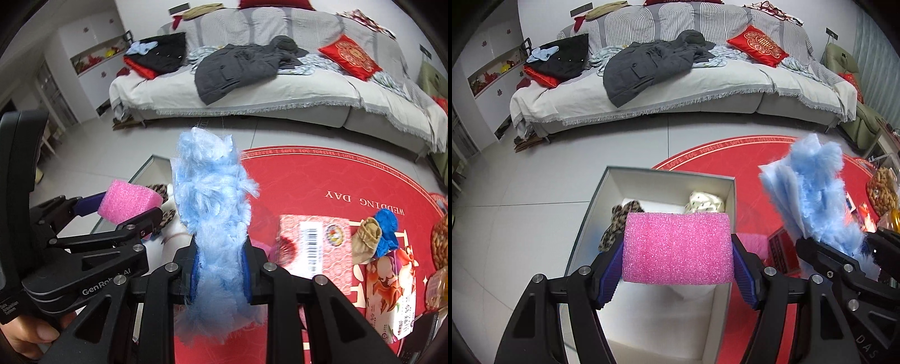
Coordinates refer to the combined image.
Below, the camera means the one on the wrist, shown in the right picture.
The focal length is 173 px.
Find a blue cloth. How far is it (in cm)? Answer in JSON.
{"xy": [813, 193], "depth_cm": 7.7}
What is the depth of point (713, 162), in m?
0.383
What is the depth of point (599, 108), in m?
0.905
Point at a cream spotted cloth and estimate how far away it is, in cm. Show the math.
Position in the image: (705, 203)
Edges: (688, 202), (723, 201)
Span in pixels = sqrt((723 - 688)^2 + (202 - 201)^2) = 35 px
Real span ≈ 5.6 cm
Depth = focal length * real span / span in pixels = 173 * 5.6 / 35 = 27.7 cm
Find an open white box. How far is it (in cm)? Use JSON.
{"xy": [665, 179], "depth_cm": 25.9}
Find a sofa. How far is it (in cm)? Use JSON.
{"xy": [676, 92], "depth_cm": 86.3}
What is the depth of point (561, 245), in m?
0.699
